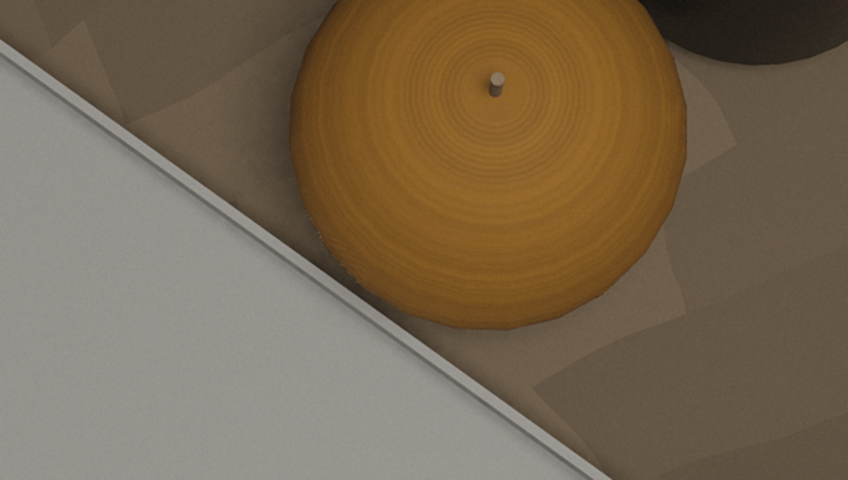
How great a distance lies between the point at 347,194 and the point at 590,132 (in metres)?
0.050

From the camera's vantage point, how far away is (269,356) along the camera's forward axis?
419 millimetres

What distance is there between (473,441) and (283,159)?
0.259ft

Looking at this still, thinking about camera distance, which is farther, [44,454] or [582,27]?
[44,454]

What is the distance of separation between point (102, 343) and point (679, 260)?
134 millimetres

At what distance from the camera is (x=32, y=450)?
41.5 centimetres

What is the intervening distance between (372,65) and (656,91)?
5.7 centimetres

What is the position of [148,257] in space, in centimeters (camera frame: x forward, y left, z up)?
(42.2, 6.3, -0.4)

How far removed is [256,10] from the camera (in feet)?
1.422

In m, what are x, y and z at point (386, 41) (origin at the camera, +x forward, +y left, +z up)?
(0.359, 0.007, 0.039)

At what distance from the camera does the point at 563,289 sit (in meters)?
0.368

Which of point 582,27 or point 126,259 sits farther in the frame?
point 126,259

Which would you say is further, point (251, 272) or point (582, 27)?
point (251, 272)

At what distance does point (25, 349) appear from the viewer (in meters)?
0.419

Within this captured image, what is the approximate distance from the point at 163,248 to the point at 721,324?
0.130 metres

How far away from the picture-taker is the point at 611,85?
0.357 m

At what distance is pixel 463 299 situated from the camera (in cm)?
36.7

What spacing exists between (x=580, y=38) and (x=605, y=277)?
50 millimetres

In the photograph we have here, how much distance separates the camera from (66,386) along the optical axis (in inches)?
16.43

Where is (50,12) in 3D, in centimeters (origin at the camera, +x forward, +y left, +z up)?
(43.3, 8.8, 5.4)

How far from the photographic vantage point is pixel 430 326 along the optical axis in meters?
0.423
